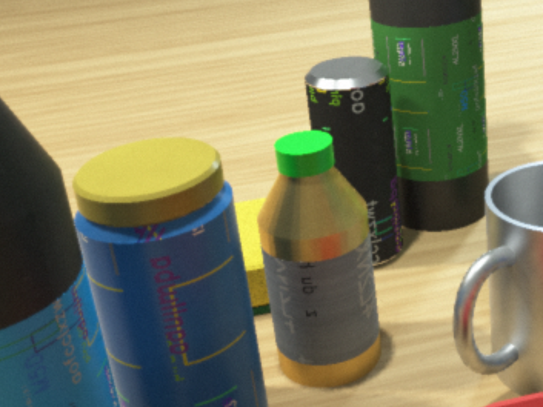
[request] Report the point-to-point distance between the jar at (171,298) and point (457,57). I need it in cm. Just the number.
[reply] 27.2
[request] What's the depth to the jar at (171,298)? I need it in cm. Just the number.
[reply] 41.9
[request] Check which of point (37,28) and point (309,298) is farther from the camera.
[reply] point (37,28)
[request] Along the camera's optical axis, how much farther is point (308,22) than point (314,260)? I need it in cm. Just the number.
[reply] 68.3
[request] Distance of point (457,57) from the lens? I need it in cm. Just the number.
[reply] 58.7
